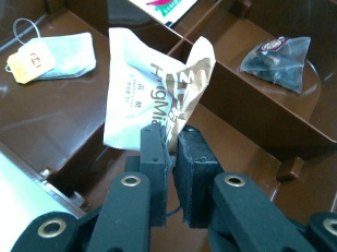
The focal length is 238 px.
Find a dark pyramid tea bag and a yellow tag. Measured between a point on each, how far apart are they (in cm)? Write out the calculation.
Dark pyramid tea bag: pixel (278, 57), depth ≈ 20.3 cm
Yellow tag: pixel (25, 67), depth ≈ 18.0 cm
Gap across the image ≈ 20.7 cm
Depth gap = 20.3 - 18.0 = 2.3 cm
Total distance = √(gap across the image² + depth gap²) = √(20.7² + 2.3²) = 20.8 cm
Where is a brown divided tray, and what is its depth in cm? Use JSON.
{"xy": [265, 117], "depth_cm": 16.9}
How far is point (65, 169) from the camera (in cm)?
12.8
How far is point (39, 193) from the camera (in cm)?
15.8
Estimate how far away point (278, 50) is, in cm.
20.0
